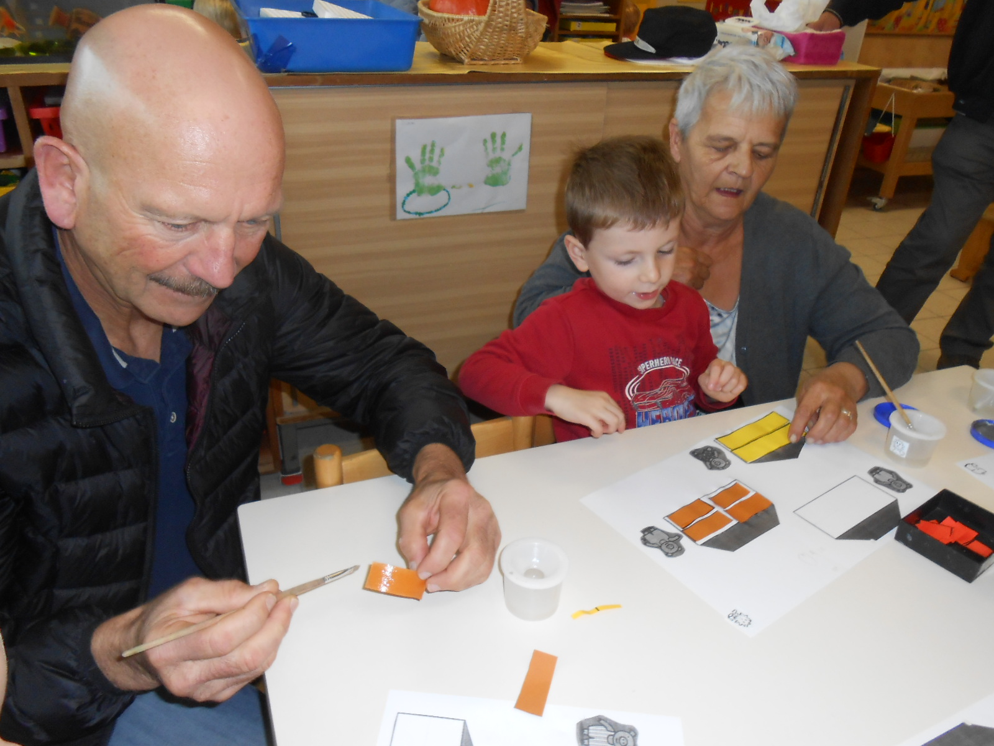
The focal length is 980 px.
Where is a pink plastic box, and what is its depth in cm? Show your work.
Location: (815, 47)
Endpoints: (783, 58), (844, 43)
Size in the image = √((844 − 783)² + (58 − 43)²) = 63 px
Actual size ≈ 13.0 cm
Depth = focal length × actual size / size in the image = 980 × 13.0 / 63 = 202.2 cm
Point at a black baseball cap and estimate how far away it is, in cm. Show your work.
Location: (669, 35)
Endpoints: (604, 51), (714, 24)
Size in the image = √((714 − 604)² + (51 − 24)²) = 113 px
Actual size ≈ 22.8 cm
Depth = focal length × actual size / size in the image = 980 × 22.8 / 113 = 197.7 cm
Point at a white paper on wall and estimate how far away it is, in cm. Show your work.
Location: (461, 164)
Endpoints: (397, 175), (529, 153)
Size in the image = √((529 − 397)² + (175 − 153)²) = 134 px
Actual size ≈ 25.2 cm
Depth = focal length × actual size / size in the image = 980 × 25.2 / 134 = 184.3 cm
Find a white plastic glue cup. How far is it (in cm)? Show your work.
Location: (533, 578)
Endpoints: (531, 621), (534, 539)
Size in the image = √((534 − 531)² + (621 − 539)²) = 82 px
Actual size ≈ 8.0 cm
Depth = focal length × actual size / size in the image = 980 × 8.0 / 82 = 95.6 cm
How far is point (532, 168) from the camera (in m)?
1.914
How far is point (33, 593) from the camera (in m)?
1.043
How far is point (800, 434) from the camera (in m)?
1.216
